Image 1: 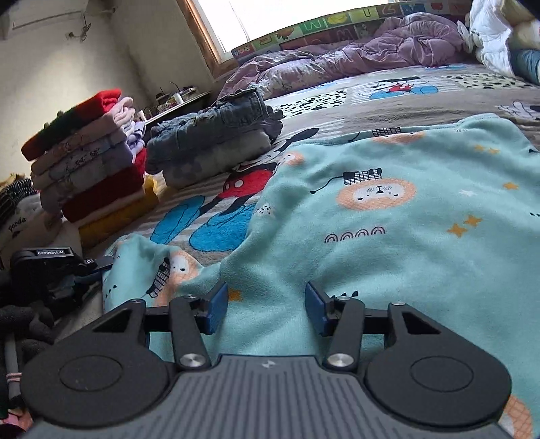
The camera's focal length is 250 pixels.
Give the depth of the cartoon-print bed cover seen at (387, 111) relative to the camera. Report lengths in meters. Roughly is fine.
0.38

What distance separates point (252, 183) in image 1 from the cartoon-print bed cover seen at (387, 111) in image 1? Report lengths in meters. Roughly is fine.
0.28

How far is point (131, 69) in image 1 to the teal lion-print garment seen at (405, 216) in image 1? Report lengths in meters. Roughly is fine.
2.53

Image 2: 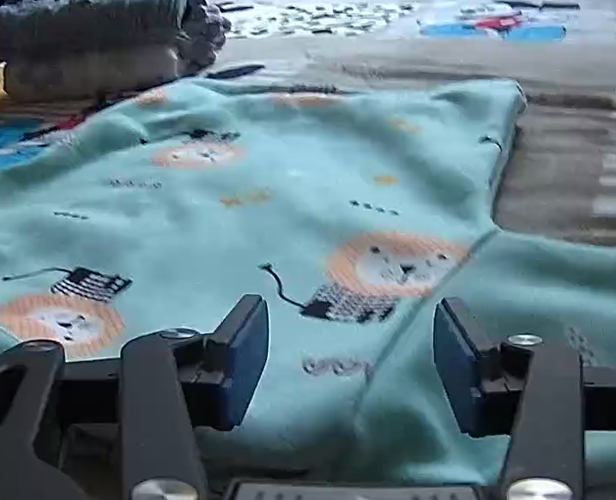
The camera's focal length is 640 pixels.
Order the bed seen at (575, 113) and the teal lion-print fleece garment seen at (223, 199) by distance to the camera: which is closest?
teal lion-print fleece garment

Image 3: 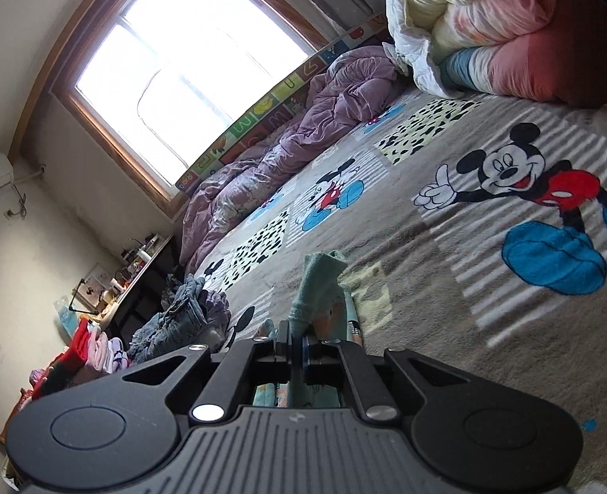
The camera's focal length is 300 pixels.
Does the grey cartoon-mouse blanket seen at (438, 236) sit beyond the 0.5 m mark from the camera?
Nope.

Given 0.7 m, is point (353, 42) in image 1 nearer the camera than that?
Nope.

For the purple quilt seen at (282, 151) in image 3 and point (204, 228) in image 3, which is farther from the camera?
point (204, 228) in image 3

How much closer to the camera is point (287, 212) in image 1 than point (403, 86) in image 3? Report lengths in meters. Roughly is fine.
0.92

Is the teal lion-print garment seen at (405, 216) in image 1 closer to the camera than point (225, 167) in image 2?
Yep.

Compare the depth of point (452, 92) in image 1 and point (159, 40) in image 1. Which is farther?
point (159, 40) in image 1

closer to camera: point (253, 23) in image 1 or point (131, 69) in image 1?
point (253, 23) in image 1

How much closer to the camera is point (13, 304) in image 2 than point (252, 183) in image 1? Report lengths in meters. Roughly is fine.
0.06

